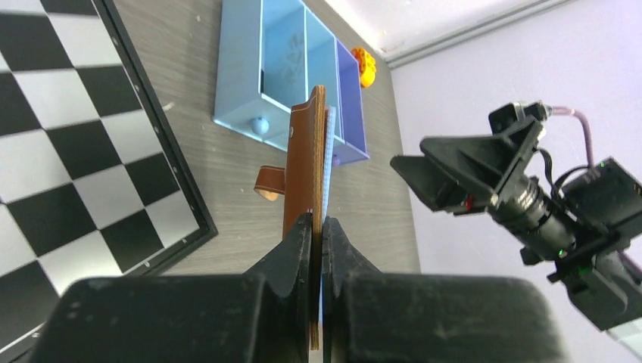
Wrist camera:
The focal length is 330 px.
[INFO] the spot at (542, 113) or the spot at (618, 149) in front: The spot at (542, 113).
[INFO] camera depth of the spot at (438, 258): 31.7 inches.
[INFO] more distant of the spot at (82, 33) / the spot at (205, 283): The spot at (82, 33).
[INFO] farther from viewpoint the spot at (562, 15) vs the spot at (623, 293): The spot at (562, 15).
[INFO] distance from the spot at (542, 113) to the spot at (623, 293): 7.7 inches.
